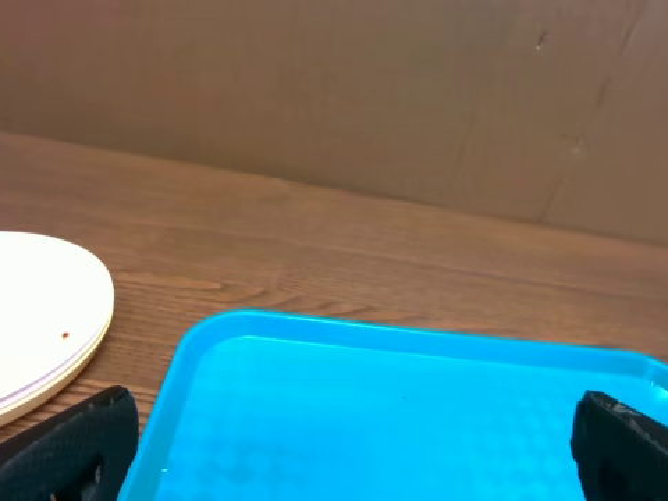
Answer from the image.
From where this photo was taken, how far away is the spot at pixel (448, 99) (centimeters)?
54.5 centimeters
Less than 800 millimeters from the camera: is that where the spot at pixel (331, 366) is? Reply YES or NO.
YES
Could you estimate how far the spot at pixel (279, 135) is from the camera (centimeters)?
58.8 centimeters
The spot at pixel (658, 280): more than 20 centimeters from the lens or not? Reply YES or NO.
YES
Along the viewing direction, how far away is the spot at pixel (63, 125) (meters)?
0.608 meters
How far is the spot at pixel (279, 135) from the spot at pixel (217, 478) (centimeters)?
43.7 centimeters
